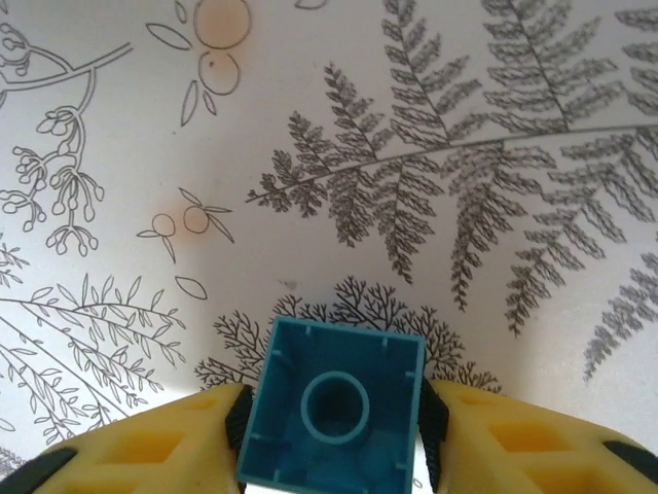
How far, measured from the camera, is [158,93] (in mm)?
90

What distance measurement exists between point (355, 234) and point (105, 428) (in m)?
0.06

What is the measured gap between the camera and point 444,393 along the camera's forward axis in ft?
0.27

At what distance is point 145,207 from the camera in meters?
0.10

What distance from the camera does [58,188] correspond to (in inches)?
4.00

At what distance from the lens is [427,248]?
86 millimetres

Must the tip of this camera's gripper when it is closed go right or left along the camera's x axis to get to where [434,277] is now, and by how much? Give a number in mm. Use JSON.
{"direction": "right", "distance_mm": 21}

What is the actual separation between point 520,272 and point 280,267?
0.172 feet

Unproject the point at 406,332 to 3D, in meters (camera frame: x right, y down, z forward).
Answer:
(0.017, 0.020, 0.091)

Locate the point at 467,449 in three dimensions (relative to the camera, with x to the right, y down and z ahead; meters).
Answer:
(0.024, 0.036, 0.070)

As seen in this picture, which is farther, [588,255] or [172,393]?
[172,393]

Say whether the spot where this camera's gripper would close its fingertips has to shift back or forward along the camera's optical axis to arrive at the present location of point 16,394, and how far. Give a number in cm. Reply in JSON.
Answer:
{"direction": "forward", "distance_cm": 3.1}

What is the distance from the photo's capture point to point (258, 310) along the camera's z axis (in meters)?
0.10

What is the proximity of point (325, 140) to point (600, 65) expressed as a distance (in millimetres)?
52

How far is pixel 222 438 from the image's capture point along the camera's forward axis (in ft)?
0.25

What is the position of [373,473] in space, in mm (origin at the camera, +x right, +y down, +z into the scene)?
(9, 47, 82)

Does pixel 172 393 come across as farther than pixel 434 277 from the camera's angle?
Yes

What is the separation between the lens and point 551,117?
7.5 centimetres

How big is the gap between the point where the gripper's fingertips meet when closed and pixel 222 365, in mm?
32

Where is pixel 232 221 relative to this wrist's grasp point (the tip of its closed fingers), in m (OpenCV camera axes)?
(-0.024, -0.041, 0.000)

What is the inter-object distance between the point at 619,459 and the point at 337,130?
7.3cm

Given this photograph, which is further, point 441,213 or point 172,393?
point 172,393

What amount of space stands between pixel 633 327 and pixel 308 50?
0.09 metres

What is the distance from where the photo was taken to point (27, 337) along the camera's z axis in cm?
11.7

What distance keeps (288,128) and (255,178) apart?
13 mm
